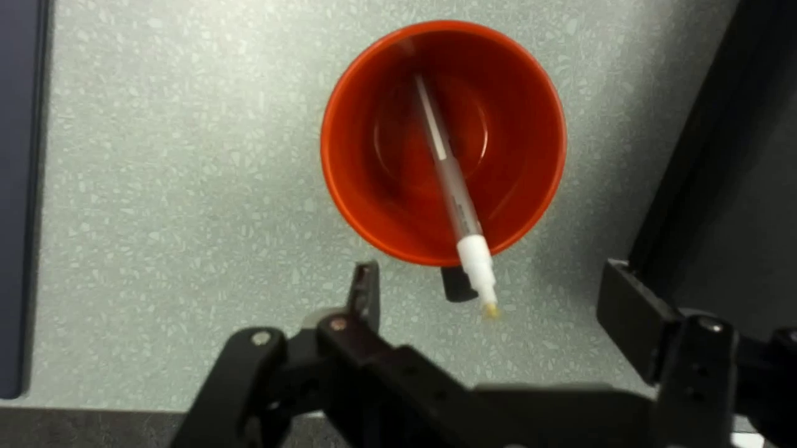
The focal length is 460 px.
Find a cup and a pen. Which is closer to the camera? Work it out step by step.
Cup: at (523, 137), depth ≈ 19.2 cm
Pen: at (476, 258), depth ≈ 16.4 cm
Compare the depths: 16.4 < 19.2
Closer: pen
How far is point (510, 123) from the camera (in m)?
0.203
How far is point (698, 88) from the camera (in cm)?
24.1
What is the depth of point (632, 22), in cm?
23.3
